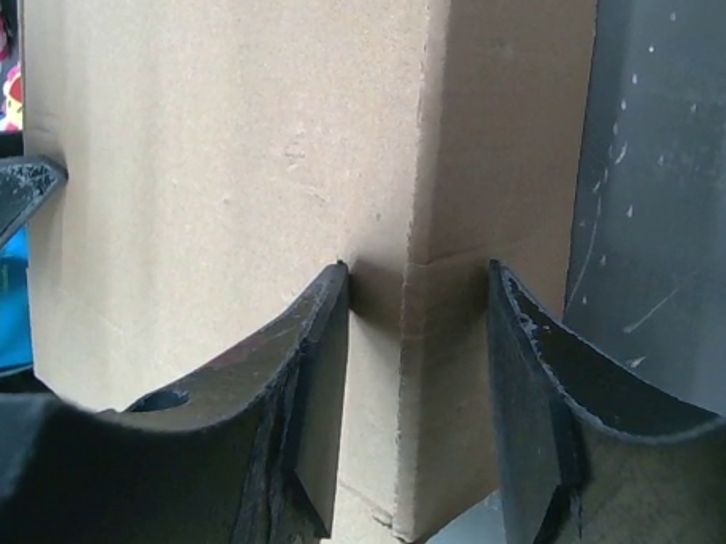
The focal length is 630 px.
* **the box at pixel (308, 29) L/R of the jaws:** left
* **forward TCP travel left to the box at pixel (308, 29):** 4.5 centimeters
